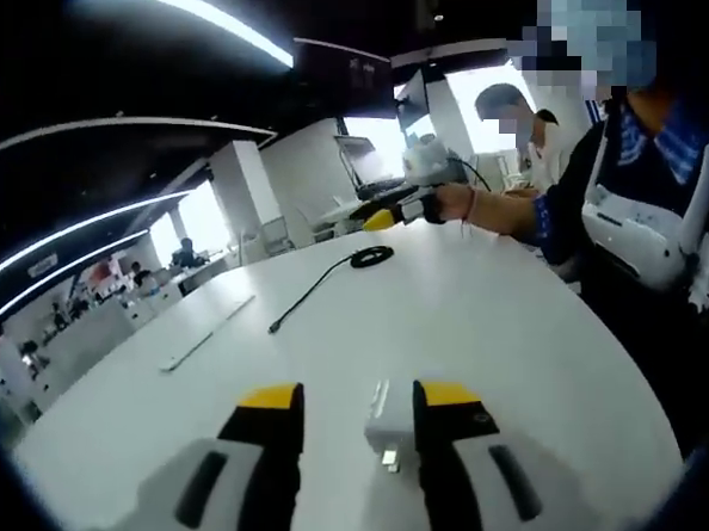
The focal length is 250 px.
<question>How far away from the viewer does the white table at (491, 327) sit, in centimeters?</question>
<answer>20.9</answer>
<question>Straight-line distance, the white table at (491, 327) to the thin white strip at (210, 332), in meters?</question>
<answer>0.484</answer>
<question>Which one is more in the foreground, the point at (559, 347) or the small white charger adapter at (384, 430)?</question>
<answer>small white charger adapter at (384, 430)</answer>
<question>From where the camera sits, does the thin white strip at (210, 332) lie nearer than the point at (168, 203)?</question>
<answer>yes</answer>
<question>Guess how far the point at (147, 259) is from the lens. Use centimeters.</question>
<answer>475.7</answer>
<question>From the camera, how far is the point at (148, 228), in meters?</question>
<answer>4.853</answer>
